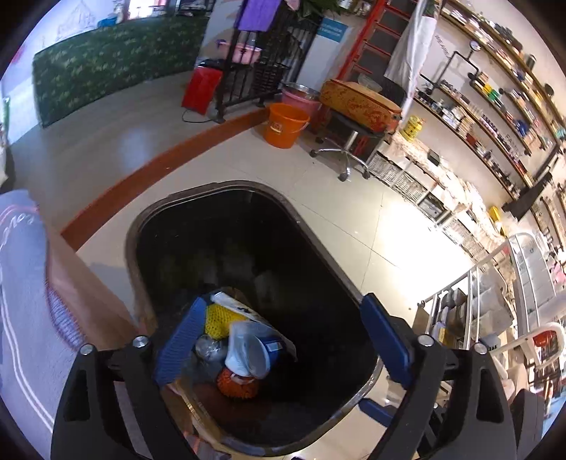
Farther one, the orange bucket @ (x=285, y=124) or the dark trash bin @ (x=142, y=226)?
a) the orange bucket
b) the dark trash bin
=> a) the orange bucket
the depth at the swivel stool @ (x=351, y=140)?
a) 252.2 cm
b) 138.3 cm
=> b) 138.3 cm
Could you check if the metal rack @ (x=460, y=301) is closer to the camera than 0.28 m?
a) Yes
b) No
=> b) No
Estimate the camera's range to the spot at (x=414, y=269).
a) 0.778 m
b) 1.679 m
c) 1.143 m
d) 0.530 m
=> c) 1.143 m
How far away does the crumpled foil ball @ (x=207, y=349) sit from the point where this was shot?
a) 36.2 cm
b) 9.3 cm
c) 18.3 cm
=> a) 36.2 cm
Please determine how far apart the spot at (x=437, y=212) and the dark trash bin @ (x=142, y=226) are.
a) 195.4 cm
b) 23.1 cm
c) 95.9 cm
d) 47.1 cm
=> a) 195.4 cm
